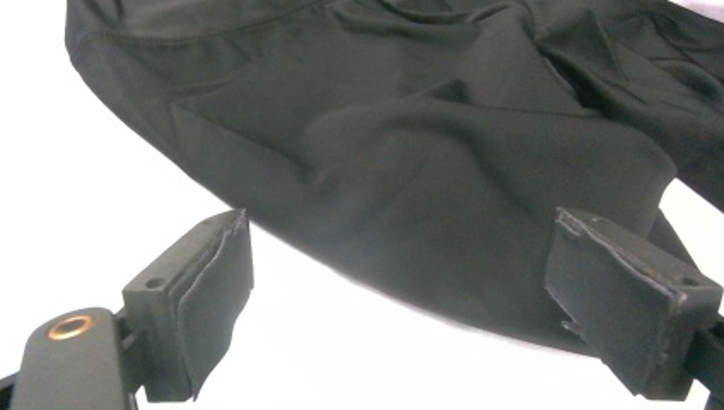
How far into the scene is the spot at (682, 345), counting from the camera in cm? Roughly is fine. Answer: 6 cm.
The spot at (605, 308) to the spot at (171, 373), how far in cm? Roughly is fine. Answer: 8 cm.
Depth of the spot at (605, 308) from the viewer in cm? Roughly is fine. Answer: 8 cm.
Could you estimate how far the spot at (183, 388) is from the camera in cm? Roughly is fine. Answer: 7 cm.
